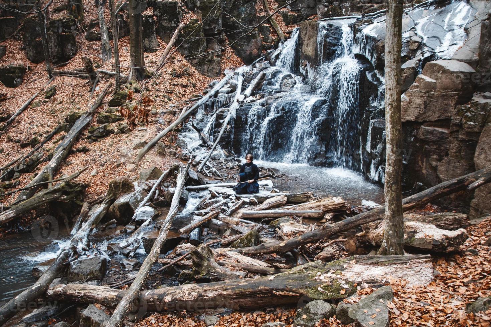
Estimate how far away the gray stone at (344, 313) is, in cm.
344.5
